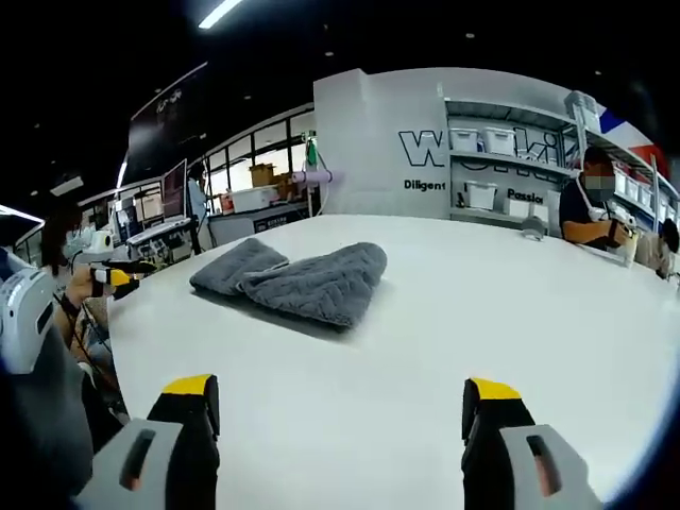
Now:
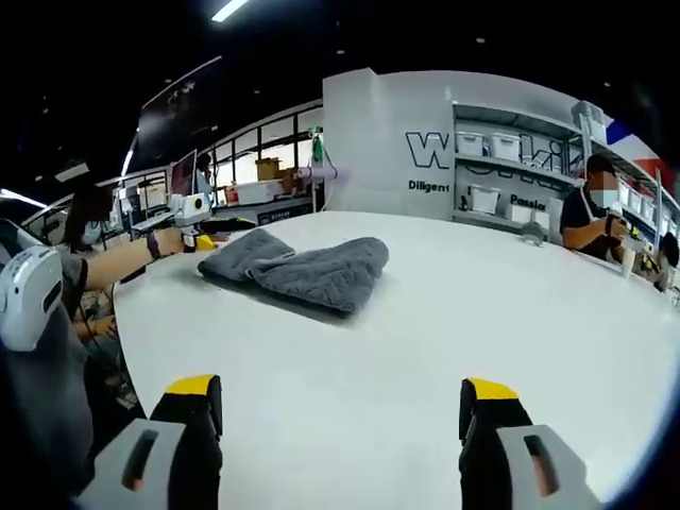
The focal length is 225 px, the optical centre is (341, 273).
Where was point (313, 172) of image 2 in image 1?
[308, 176]
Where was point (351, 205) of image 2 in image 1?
[347, 208]
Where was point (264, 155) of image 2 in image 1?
[257, 161]
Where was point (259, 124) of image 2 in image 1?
[252, 130]
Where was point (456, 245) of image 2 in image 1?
[456, 245]
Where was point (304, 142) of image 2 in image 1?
[298, 147]
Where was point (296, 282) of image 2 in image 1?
[289, 295]
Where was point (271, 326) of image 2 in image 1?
[264, 344]
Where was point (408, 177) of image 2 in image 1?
[403, 177]
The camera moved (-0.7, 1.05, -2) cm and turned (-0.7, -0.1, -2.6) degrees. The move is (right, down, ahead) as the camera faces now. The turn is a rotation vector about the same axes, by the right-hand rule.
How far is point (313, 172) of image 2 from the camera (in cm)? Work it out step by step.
Same point in image 1: (308, 176)
Lens distortion: too large to triangulate
Estimated depth ≈ 229.4 cm
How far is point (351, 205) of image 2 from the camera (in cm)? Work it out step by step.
Same point in image 1: (347, 208)
Lens distortion: small
Corrected for the turn = (347, 208) rotated by (0.7, 0.1, 2.6) degrees = (350, 205)
Shift in x = 350 - 351 = -1 px, too small to triangulate
Estimated depth ≈ 291.5 cm
